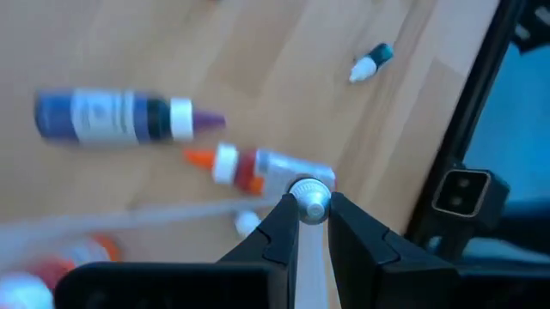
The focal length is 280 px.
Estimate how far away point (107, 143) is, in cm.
19.5
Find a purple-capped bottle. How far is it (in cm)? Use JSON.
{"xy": [88, 117], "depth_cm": 18.1}
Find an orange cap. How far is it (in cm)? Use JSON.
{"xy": [201, 158], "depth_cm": 20.8}
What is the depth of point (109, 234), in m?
0.210
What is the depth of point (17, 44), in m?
0.203
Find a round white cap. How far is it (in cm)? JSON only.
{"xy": [180, 103], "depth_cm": 20.3}
